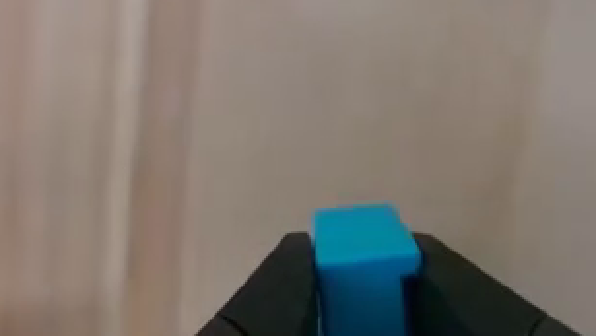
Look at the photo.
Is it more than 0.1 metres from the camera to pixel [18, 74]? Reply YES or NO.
YES
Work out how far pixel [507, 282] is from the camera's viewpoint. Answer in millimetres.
Close to 144 millimetres.
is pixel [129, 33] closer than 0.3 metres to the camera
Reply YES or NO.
YES
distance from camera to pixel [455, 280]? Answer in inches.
Looks like 3.3 inches.
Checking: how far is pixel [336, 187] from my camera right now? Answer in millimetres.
Around 144 millimetres.
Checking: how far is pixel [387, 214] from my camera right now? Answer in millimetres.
106 millimetres or so.
